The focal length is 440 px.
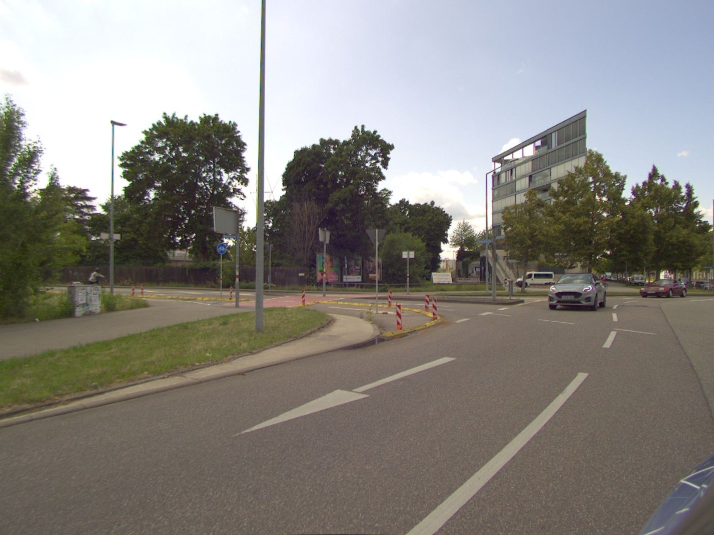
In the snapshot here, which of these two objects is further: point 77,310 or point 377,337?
point 77,310

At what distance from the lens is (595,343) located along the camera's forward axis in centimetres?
951

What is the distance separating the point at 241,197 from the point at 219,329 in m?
49.5

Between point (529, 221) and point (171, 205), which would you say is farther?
point (171, 205)

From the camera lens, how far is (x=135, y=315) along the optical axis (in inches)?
603

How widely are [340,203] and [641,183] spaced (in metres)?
31.9

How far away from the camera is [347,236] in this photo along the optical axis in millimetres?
41620

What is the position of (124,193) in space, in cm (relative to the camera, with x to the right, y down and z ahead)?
(-2736, -839, 5090)

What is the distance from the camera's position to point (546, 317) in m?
15.2

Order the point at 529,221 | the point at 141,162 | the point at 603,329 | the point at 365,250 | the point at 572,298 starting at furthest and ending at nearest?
the point at 141,162 → the point at 365,250 → the point at 529,221 → the point at 572,298 → the point at 603,329

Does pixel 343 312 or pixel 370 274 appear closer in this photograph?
pixel 343 312

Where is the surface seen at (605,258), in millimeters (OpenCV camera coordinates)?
(23631, -790, 43346)

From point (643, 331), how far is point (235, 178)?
52760mm

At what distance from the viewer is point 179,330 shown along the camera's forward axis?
11.7 meters

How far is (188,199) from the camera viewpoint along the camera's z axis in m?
53.6

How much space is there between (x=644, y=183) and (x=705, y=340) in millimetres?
45108

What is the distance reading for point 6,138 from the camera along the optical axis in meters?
12.6

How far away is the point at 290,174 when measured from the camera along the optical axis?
1820 inches

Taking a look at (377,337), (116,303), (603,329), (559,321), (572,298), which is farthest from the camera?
(572,298)

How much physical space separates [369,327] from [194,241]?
44286 millimetres

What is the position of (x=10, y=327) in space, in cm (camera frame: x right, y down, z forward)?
(-924, 155, 1141)

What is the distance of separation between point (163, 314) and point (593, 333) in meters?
13.7

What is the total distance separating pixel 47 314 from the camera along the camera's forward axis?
13.8 metres
